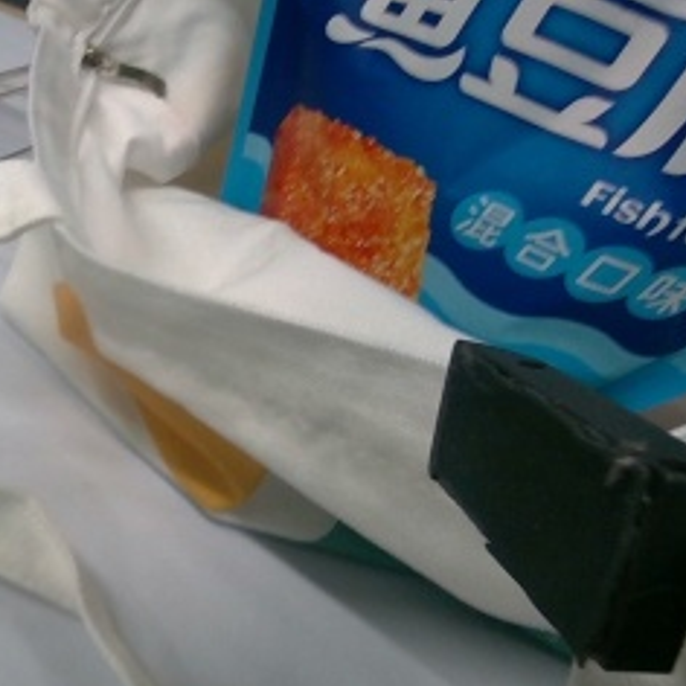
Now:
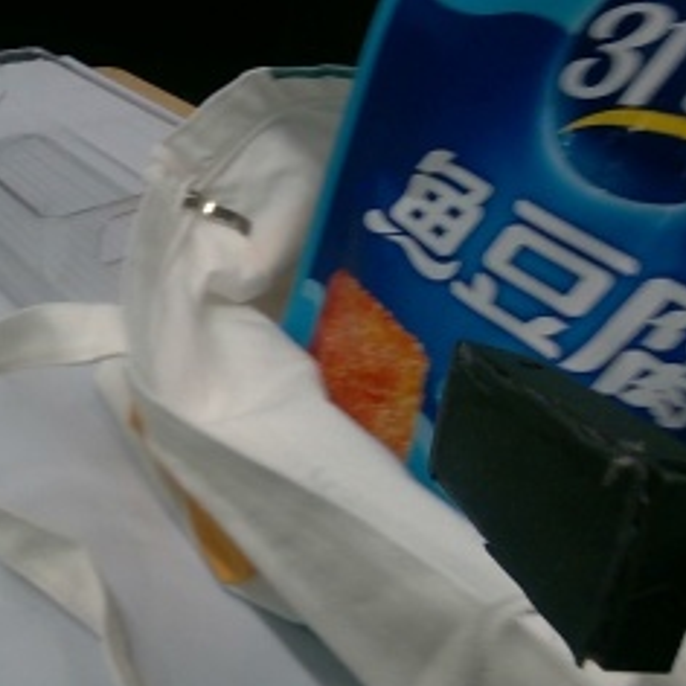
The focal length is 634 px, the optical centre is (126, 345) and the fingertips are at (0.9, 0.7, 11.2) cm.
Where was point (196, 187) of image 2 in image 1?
[95, 41]
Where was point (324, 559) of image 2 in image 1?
[385, 439]
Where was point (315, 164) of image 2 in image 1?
[232, 7]
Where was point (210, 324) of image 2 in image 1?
[137, 206]
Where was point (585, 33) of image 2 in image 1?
out of view
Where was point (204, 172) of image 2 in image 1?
[103, 21]
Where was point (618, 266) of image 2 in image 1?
[678, 11]
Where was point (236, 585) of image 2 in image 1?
[229, 512]
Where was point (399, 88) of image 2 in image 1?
out of view
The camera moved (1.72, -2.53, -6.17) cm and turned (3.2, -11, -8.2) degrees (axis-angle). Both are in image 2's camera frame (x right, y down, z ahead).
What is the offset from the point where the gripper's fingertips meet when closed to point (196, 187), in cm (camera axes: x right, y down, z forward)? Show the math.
Same point in image 1: (95, 41)
Lens distortion: small
Without the rotation = (95, 41) rotated by (-3.2, 11, 8.2) degrees = (257, 87)
Shift in y = 87 − 187 = -100 px
Pixels from centre = 87 − 345 = -258 px
Depth = (focal length × move down − pixels from centre × move ahead) ÷ shift = (634 × (-2.53) − (-258) × (-6.17)) ÷ (-100) = (-1604.02 − 1591.86) ÷ (-100) = -3195.88 ÷ (-100) = 32.0 cm
Right of the camera = (x − centre x) × depth ÷ focal length = (196 − 126) × 32.0 ÷ 634 = 3.5 cm
Down from the camera = (y − centre y) × depth ÷ focal length = (187 − 345) × 32.0 ÷ 634 = -8.0 cm
Offset = (right, down, depth) − fingertips = (3.5, -8.0, 32.0) − (0.9, 0.7, 11.2) = (2.6, -8.7, 20.8) cm
Between the fingers? no
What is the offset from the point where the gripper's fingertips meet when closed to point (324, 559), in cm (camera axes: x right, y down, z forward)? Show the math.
Same point in image 1: (385, 439)
Lens distortion: small
Without the rotation = (385, 439) rotated by (-3.2, 11, 8.2) degrees = (524, 537)
Shift in x = 524 − 324 = 200 px
Pixels from centre = 524 − 126 = 398 px
Depth = (focal length × move right − pixels from centre × move ahead) ÷ shift = (634 × 1.72 − 398 × (-6.17)) ÷ 200 = (1090.48 − (-2455.66)) ÷ 200 = 3546.14 ÷ 200 = 17.7 cm
Right of the camera = (x − centre x) × depth ÷ focal length = (324 − 126) × 17.7 ÷ 634 = 5.5 cm
Down from the camera = (y − centre y) × depth ÷ focal length = (559 − 345) × 17.7 ÷ 634 = 6.0 cm
Offset = (right, down, depth) − fingertips = (5.5, 6.0, 17.7) − (0.9, 0.7, 11.2) = (4.6, 5.3, 6.5) cm
Between the fingers? no
